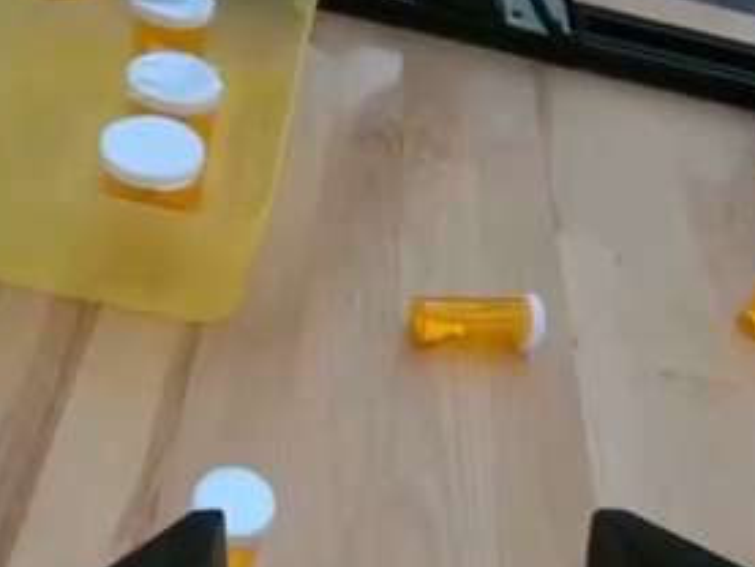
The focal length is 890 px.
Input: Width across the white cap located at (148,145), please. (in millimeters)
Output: 43 millimeters
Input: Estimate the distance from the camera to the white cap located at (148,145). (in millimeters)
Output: 384 millimeters
